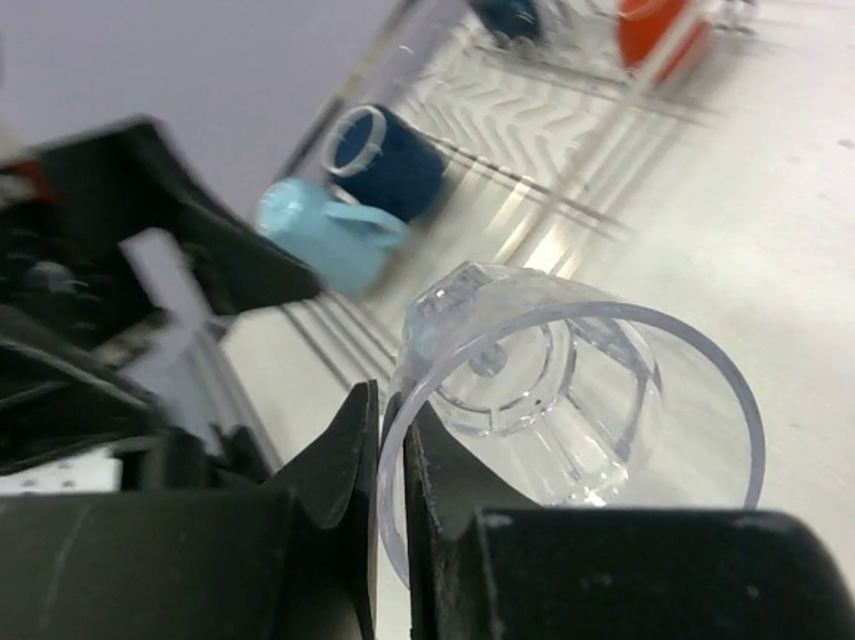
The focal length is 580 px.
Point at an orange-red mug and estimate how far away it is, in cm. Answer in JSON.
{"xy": [651, 5], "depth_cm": 39.9}
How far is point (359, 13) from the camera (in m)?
0.67
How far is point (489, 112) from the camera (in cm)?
58.5
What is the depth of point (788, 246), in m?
0.36
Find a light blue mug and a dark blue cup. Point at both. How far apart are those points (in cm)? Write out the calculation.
Light blue mug: at (346, 240), depth: about 52.8 cm
Dark blue cup: at (375, 156), depth: about 49.5 cm
Difference across the image: about 7.3 cm
Depth difference = 52.8 - 49.5 = 3.3 cm
Total distance = sqrt(difference across the image^2 + depth difference^2) = sqrt(7.3^2 + 3.3^2) = 8.0 cm
